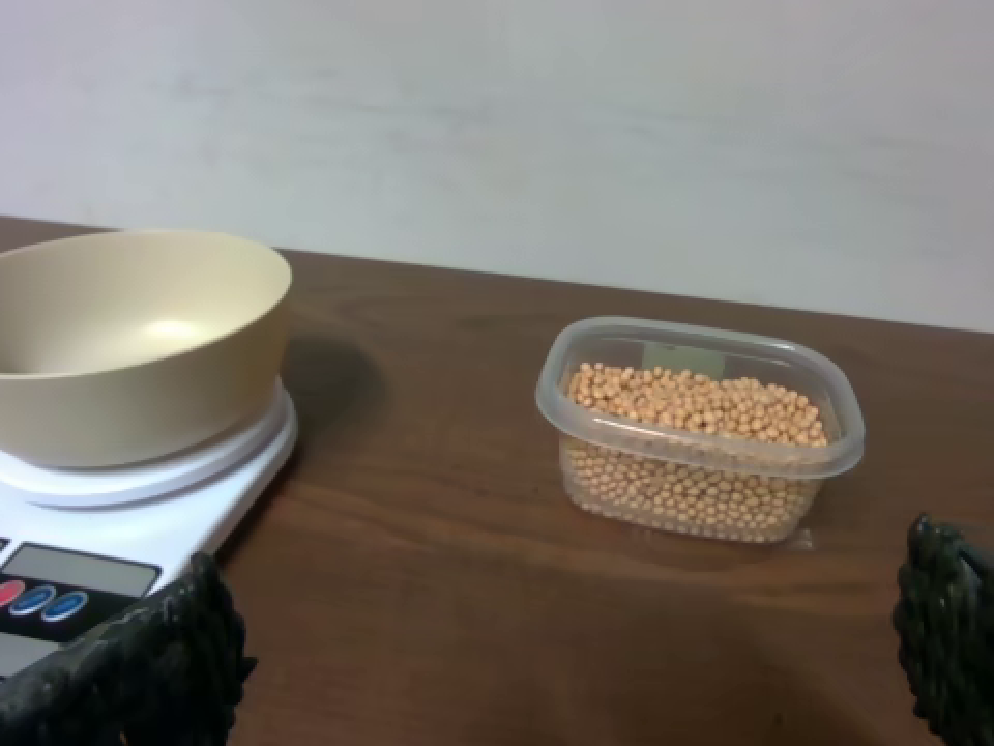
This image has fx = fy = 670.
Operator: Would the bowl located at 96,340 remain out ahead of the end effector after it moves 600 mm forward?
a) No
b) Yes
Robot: a) No
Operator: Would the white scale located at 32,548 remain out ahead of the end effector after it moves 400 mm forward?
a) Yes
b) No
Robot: b) No
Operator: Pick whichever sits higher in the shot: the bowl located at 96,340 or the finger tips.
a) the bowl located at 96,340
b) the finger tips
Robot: a) the bowl located at 96,340
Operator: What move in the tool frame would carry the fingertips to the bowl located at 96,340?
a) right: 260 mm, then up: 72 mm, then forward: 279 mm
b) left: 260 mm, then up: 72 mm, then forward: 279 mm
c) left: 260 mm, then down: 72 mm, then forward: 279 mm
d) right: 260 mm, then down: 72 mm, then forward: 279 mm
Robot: c) left: 260 mm, then down: 72 mm, then forward: 279 mm
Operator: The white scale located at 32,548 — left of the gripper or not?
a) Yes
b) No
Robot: a) Yes
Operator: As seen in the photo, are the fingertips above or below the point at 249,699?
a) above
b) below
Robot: a) above
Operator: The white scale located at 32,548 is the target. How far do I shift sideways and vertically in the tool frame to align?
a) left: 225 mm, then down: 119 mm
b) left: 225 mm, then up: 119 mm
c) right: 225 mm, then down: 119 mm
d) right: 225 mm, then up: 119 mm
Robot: a) left: 225 mm, then down: 119 mm
